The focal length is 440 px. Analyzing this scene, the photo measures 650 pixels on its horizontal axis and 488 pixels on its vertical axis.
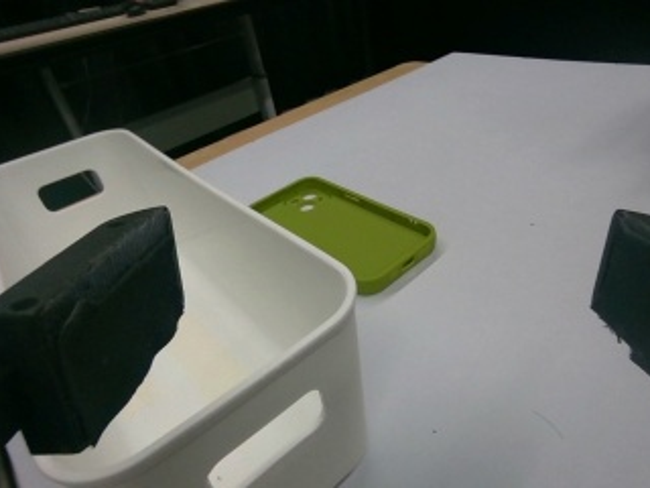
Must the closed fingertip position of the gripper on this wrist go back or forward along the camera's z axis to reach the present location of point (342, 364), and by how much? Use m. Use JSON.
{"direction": "forward", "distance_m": 0.035}

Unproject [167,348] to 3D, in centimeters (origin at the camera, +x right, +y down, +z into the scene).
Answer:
(-9.3, 6.3, 27.1)

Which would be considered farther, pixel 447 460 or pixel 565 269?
pixel 565 269

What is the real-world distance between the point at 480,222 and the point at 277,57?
2.26 meters

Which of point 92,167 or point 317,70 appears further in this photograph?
point 317,70

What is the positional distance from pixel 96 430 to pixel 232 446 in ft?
0.21

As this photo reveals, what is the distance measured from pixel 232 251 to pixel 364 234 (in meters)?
0.13

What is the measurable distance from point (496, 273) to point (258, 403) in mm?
199

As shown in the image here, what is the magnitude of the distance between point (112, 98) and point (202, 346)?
6.343 ft

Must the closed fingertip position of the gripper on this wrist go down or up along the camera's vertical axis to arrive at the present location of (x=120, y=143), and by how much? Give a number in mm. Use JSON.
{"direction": "up", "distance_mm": 74}

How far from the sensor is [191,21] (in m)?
1.17

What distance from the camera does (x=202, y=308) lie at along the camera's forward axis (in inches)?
11.55

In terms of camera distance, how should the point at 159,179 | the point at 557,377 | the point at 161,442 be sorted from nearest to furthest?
the point at 161,442 < the point at 557,377 < the point at 159,179

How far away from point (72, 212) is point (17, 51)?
86.7 cm

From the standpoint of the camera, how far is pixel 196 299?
30.2cm

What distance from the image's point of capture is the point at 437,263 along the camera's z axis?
292mm

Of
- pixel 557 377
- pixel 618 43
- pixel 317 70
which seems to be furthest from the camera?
pixel 317 70

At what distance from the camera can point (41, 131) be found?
182.3 cm

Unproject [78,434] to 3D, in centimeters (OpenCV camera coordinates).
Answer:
(-3.5, 2.7, 6.5)

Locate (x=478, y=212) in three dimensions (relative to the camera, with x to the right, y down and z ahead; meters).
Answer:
(0.118, -0.024, 0.332)

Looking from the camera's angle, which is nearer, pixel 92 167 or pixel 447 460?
pixel 447 460

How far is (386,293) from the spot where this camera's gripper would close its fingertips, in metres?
0.17

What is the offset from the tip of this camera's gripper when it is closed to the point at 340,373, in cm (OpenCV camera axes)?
(-1.3, 4.1, 3.5)

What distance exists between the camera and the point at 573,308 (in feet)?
0.79

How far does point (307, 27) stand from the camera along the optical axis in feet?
7.78

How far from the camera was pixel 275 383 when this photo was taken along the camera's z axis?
4.90 inches

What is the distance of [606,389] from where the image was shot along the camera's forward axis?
7.75 inches
